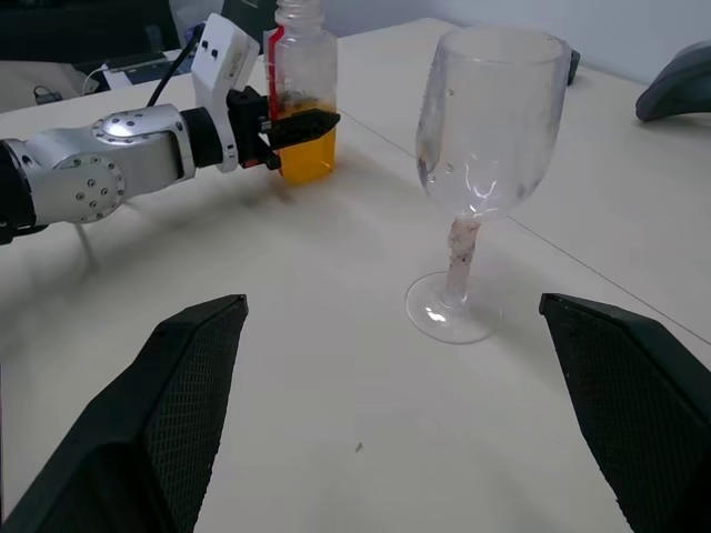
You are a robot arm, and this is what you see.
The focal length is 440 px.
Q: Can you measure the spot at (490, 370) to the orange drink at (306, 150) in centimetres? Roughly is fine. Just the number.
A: 26
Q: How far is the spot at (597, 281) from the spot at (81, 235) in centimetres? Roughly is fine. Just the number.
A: 42
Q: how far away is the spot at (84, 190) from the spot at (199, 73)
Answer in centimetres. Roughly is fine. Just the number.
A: 12
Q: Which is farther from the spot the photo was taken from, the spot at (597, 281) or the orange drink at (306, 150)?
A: orange drink at (306, 150)
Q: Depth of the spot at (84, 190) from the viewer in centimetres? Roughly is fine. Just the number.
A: 30
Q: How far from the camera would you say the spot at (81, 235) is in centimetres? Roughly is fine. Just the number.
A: 38
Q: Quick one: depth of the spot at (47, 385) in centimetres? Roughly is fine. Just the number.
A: 27
